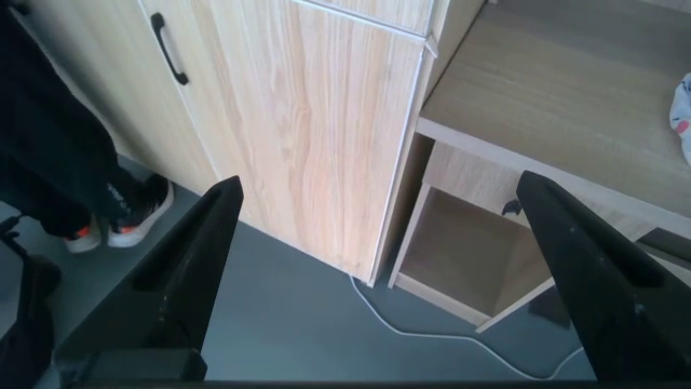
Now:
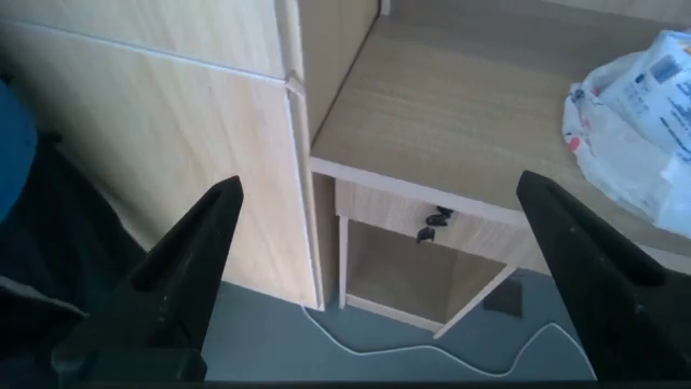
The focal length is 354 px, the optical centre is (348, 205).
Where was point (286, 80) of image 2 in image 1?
[426, 38]
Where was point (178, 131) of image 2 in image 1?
[302, 80]
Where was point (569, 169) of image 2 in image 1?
[672, 161]
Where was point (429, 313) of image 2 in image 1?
[477, 304]
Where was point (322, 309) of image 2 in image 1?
[371, 285]
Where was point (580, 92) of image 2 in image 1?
out of view
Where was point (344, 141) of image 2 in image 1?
[452, 107]
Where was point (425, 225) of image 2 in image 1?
[514, 198]
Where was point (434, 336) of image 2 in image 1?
[477, 330]
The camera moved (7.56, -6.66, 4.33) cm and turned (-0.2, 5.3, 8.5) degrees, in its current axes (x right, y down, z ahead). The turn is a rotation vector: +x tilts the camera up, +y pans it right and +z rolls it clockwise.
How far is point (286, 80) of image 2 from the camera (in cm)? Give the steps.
In image 1: (426, 38)
Lens distortion: small
Without the rotation = (426, 38) rotated by (0.2, -5.3, -8.5) degrees = (367, 31)
Shift in x = 367 - 286 = 81 px
Pixels from centre = 367 - 348 = 19 px
Depth = (focal length * move right - pixels from centre * move ahead) / shift = (354 * 7.56 - 19 * 4.33) / 81 = (2676.24 - 82.27) / 81 = 2593.97 / 81 = 32.0 cm
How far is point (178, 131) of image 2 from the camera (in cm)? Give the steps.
In image 1: (302, 80)
Lens distortion: small
Without the rotation = (302, 80) rotated by (0.2, -5.3, -8.5) degrees = (250, 87)
Shift in x = 250 - 178 = 72 px
Pixels from centre = 250 - 348 = -98 px
Depth = (focal length * move right - pixels from centre * move ahead) / shift = (354 * 7.56 - (-98) * 4.33) / 72 = (2676.24 - (-424.34)) / 72 = 3100.58 / 72 = 43.1 cm
